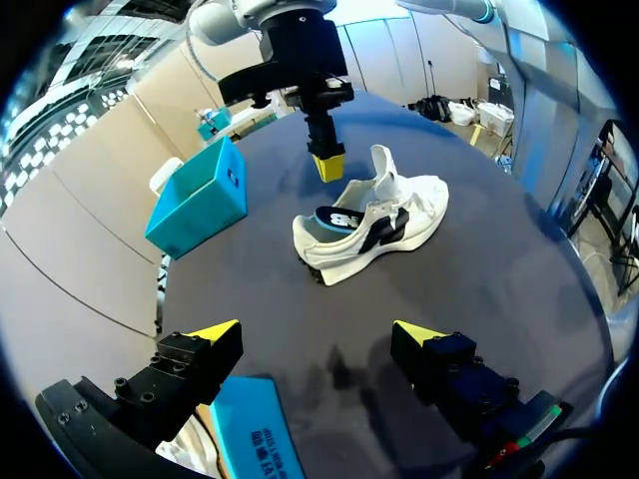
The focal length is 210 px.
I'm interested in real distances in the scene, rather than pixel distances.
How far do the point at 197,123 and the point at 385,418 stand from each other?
293.8cm

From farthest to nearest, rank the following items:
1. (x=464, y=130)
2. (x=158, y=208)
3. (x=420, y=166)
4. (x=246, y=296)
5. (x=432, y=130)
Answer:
(x=464, y=130) → (x=158, y=208) → (x=432, y=130) → (x=420, y=166) → (x=246, y=296)

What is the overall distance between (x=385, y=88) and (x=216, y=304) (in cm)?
255.7

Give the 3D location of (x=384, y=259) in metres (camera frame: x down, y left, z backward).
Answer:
(0.026, -0.113, -0.342)

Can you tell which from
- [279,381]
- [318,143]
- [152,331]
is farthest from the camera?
[152,331]

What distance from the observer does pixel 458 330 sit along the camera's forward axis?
23.5cm

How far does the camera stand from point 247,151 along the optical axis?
0.823 metres

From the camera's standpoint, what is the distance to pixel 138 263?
59.72 inches

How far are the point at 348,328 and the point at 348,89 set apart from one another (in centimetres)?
30.1

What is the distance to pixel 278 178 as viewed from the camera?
1.948 ft

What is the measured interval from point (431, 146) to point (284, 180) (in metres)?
0.424

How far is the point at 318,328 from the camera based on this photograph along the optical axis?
1.032 feet

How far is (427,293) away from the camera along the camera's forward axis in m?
0.284

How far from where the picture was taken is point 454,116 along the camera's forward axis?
1.640 m

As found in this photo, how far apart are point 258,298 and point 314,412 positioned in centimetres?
23.1

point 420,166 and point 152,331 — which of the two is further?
point 152,331

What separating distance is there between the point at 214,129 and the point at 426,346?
207.1cm

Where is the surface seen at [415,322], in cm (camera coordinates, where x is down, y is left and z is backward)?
(11.4, -14.2, -26.8)

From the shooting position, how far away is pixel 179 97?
5.319 ft

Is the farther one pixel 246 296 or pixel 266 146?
pixel 266 146

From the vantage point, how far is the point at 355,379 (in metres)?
0.252

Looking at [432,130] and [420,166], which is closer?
[420,166]

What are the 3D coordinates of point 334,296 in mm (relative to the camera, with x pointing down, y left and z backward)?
(85, -28, -336)
